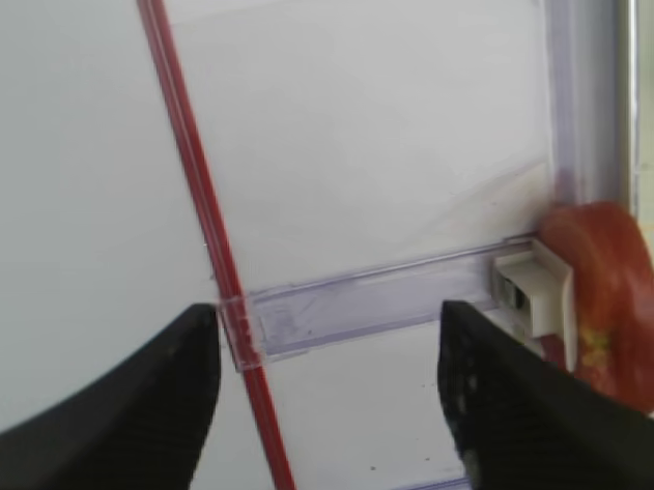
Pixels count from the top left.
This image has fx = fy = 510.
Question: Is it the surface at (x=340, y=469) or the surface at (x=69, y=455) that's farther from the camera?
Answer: the surface at (x=340, y=469)

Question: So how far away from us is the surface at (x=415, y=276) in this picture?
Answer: 25.1 cm

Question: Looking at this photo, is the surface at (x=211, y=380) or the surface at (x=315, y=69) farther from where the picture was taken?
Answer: the surface at (x=315, y=69)

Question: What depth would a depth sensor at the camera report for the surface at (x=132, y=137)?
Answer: 22.2 cm

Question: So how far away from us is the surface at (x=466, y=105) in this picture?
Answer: 22.2 cm

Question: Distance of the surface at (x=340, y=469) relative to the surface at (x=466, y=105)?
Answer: 20.7 cm

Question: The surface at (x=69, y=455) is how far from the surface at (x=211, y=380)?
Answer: 5.3 cm

